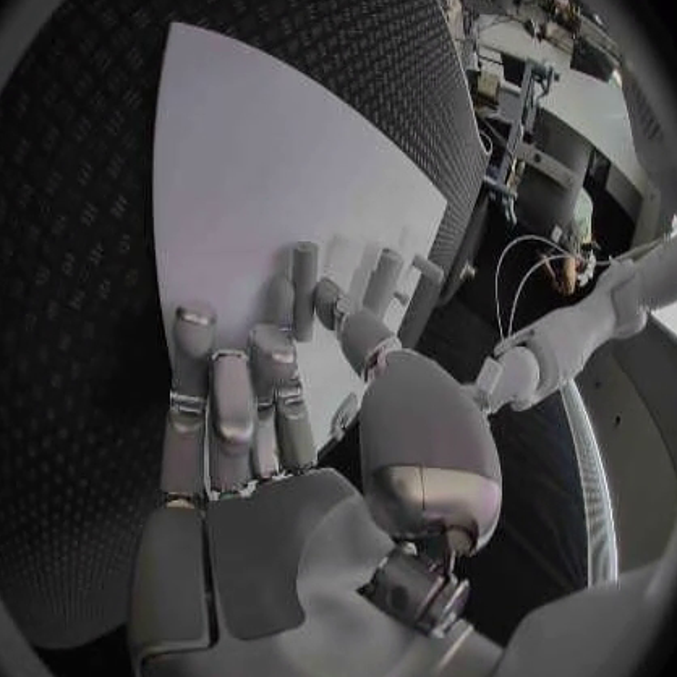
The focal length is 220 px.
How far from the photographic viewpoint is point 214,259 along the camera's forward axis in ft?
0.275

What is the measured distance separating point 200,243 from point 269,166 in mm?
42

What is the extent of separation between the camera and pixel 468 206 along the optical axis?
0.484 m

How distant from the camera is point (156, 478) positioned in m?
0.108

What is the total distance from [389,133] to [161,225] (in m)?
0.160

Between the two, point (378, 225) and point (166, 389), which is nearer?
point (166, 389)

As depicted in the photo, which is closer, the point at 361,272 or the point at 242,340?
the point at 242,340

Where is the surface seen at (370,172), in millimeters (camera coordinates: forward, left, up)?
(137, -24, 94)

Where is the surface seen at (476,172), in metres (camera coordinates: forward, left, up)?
(0.405, -0.333, 0.312)

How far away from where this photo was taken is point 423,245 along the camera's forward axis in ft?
0.978

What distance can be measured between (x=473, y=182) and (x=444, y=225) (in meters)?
0.192

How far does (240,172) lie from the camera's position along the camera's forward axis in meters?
0.075

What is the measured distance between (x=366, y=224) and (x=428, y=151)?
124 millimetres

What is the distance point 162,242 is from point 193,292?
24 millimetres

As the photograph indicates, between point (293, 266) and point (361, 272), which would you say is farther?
point (361, 272)

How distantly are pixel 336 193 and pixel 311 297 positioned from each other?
54mm

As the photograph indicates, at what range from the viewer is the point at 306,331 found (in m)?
0.145

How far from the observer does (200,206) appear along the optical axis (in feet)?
0.224

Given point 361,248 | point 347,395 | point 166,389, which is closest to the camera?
point 166,389

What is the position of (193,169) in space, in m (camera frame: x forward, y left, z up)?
(0.059, 0.052, 0.051)

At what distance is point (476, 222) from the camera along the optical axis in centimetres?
117.2

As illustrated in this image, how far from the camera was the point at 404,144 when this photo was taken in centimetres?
15.8

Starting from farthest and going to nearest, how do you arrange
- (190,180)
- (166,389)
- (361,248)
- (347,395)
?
(347,395) > (361,248) > (166,389) > (190,180)
